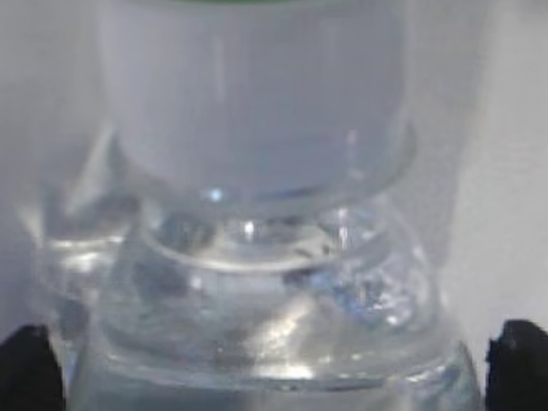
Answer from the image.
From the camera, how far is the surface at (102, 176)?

12.0 centimetres

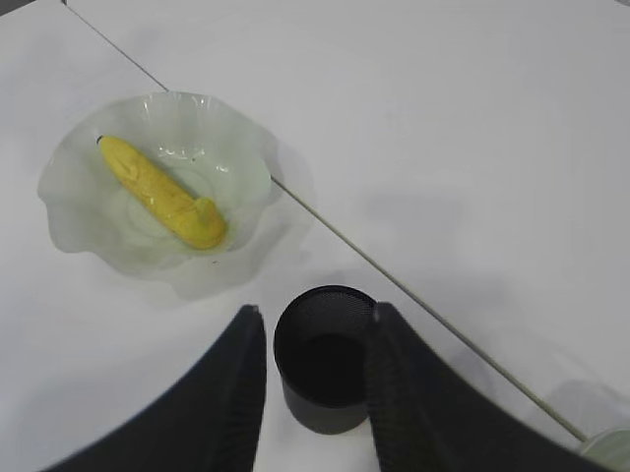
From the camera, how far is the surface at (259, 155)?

46.5 centimetres

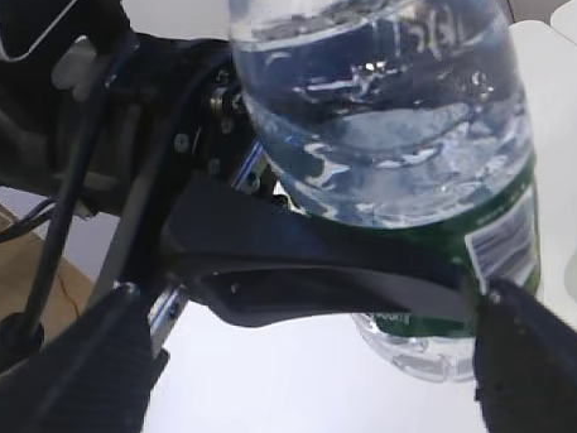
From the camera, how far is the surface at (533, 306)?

10.4 centimetres

